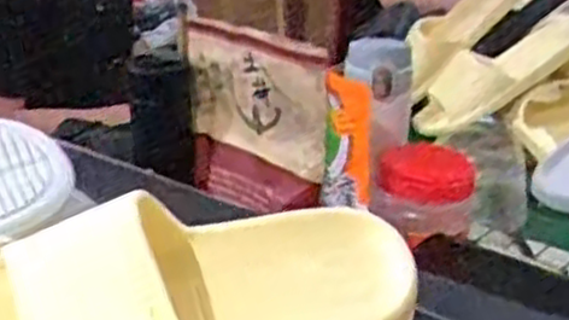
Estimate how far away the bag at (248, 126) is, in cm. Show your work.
Opposite edges: (256, 29), (257, 212)
True size: about 17.2 cm
Apparent size = sqrt((257 - 256)^2 + (212 - 29)^2) = 183 px
Focal length: about 880 px
Distance = focal length * true size / apparent size = 880 * 17.2 / 183 = 82.7 cm
